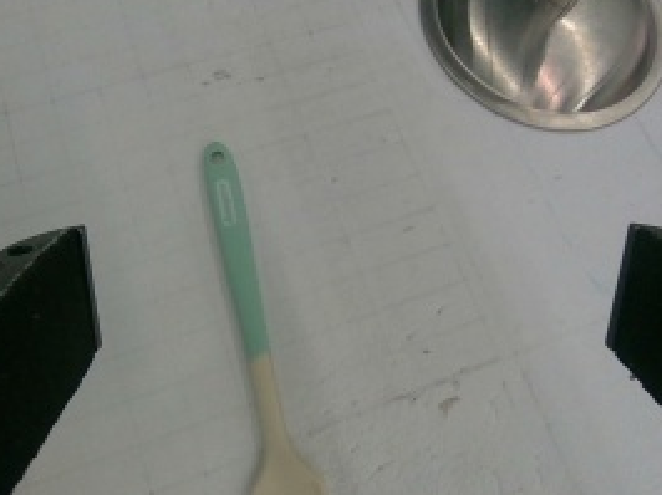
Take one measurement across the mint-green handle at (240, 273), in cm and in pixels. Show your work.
True size ~ 10.6 cm
Opposite edges: (215, 143), (257, 355)
Apparent size = sqrt((257 - 215)**2 + (355 - 143)**2) = 216 px
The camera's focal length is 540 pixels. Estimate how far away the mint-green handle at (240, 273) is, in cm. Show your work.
Distance = focal length * true size / apparent size = 540 * 10.6 / 216 = 26.5 cm
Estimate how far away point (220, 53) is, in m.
0.295
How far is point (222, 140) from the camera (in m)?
0.279
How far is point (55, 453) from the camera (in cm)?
22.9
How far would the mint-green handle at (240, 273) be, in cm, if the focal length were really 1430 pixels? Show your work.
Distance = focal length * true size / apparent size = 1430 * 10.6 / 216 = 70.2 cm
